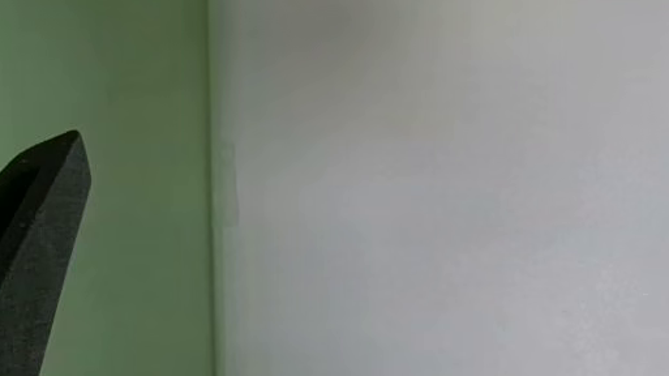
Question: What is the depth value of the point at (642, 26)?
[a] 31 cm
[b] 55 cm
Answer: a

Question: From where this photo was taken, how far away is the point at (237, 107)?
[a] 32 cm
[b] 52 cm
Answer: a

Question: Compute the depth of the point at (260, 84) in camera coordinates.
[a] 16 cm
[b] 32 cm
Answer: b

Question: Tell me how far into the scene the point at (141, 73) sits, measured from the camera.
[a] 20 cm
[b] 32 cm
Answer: b

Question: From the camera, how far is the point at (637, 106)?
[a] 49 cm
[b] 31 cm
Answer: b

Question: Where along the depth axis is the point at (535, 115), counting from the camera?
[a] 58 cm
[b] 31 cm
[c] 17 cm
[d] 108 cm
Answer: b

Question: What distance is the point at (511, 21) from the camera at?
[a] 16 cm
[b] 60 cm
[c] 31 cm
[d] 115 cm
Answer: c

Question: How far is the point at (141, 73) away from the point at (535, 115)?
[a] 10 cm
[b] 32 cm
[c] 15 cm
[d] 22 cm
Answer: c

